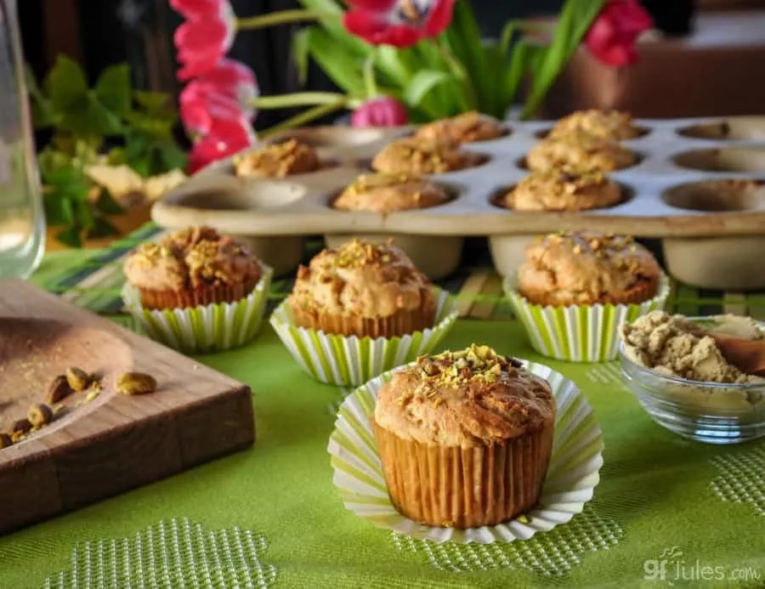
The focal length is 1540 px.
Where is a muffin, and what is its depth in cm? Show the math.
Location: (465, 438)
Endpoints: (393, 502), (533, 375)
Size in the image = √((533 - 393)² + (502 - 375)²) = 189 px
True size ≈ 7.2 cm
Depth = focal length × true size / size in the image = 1540 × 7.2 / 189 = 58.7 cm
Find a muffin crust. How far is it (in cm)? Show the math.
Location: (464, 400)
Endpoints: (377, 402), (552, 397)
Size in the image = √((552 - 377)² + (402 - 397)²) = 175 px
True size ≈ 6.7 cm
Depth = focal length × true size / size in the image = 1540 × 6.7 / 175 = 59.0 cm
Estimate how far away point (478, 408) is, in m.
0.58
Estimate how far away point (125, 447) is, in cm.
62.3
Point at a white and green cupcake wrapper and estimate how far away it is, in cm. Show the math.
Location: (554, 491)
Endpoints: (332, 468), (600, 466)
Size in the image = √((600 - 332)² + (468 - 466)²) = 268 px
True size ≈ 10.7 cm
Depth = focal length × true size / size in the image = 1540 × 10.7 / 268 = 61.5 cm
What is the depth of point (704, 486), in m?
0.62
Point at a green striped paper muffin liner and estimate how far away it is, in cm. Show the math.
Location: (357, 349)
Endpoints: (291, 353), (447, 332)
Size in the image = √((447 - 291)² + (353 - 332)²) = 157 px
True size ≈ 7.5 cm
Depth = focal length × true size / size in the image = 1540 × 7.5 / 157 = 73.6 cm
